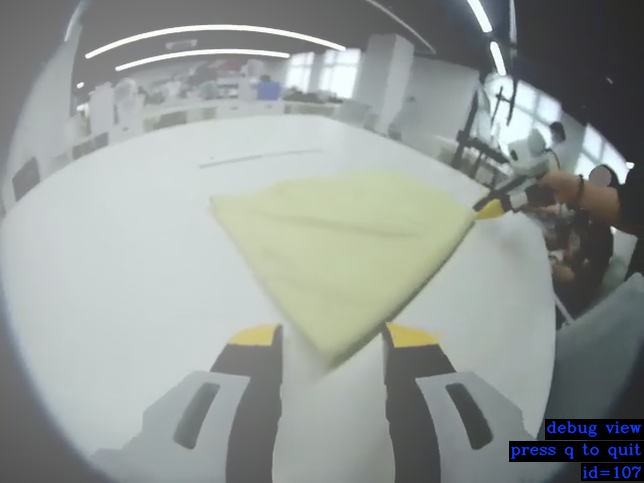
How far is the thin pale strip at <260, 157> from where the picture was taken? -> 38.7cm
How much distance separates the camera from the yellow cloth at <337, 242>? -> 20.9cm
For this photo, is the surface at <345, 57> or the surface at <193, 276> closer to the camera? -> the surface at <193, 276>
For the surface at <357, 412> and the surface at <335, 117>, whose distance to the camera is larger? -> the surface at <335, 117>
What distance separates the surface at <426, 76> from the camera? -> 334.2cm
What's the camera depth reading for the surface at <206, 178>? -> 28.7cm
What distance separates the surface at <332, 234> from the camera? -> 21.7cm
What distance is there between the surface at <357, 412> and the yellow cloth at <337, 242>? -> 15.1cm
